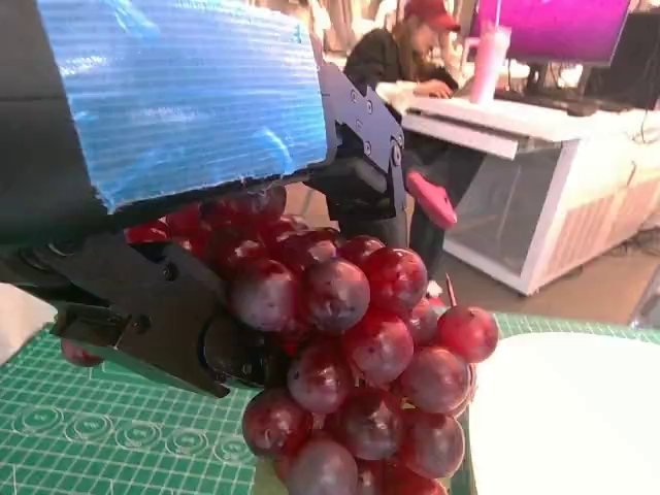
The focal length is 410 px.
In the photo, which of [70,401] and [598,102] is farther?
[598,102]

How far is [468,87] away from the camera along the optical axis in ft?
5.553

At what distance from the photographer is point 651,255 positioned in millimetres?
2222

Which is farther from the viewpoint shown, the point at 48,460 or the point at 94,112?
the point at 48,460

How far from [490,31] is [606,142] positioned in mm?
642

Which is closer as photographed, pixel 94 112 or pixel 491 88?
pixel 94 112

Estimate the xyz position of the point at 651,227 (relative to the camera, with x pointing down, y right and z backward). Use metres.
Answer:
(-0.129, 1.829, -2.269)

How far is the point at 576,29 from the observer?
1.574 metres

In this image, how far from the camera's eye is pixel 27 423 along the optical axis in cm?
25.4

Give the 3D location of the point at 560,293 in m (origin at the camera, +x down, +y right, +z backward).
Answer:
(0.195, 1.047, -1.813)

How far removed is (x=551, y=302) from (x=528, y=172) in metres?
0.577

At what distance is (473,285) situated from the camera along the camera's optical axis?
182.2 cm

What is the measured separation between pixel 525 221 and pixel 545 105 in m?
0.455

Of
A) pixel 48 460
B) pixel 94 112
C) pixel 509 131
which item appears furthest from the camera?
pixel 509 131

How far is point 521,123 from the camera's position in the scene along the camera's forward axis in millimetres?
1346

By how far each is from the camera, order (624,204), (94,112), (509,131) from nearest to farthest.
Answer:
(94,112) → (509,131) → (624,204)

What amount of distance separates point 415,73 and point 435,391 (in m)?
1.866

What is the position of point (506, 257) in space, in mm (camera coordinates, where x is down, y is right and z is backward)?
(32, 790, -1787)

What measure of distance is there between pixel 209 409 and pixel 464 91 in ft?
5.658

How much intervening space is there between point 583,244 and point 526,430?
1.954 meters

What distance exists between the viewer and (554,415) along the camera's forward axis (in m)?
0.284

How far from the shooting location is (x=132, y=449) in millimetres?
242

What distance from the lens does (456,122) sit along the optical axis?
1552 mm
